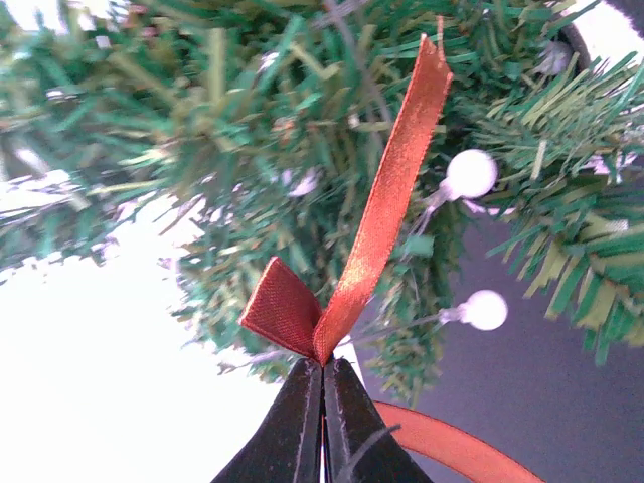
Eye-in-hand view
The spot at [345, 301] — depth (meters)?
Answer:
The depth is 0.104 m.
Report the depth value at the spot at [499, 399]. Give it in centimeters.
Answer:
32.1 cm.
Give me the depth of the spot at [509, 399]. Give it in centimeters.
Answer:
Close to 31.2 cm.
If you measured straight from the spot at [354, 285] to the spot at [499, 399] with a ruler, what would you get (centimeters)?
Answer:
I get 28.1 cm.
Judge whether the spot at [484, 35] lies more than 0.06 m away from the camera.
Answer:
yes
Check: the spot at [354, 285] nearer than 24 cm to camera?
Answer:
yes
